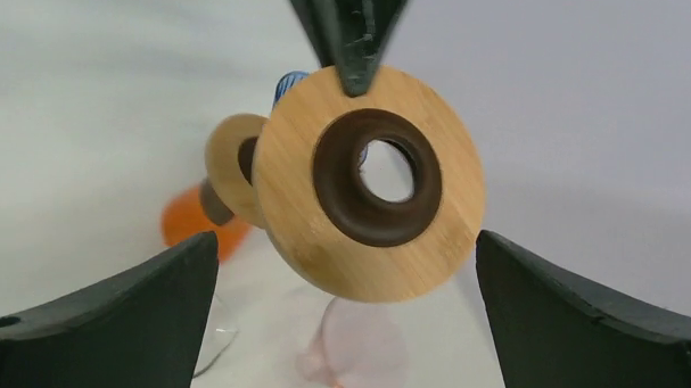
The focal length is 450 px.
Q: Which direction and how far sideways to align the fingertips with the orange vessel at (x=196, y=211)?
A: 155 mm to the left to line up with the orange vessel at (x=196, y=211).
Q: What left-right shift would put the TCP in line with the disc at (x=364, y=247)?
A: 9 mm to the right.
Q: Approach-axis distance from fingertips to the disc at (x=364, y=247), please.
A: 29 mm in the pointing direction.
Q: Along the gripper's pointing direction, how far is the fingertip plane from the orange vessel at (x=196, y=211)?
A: Around 190 mm to go.
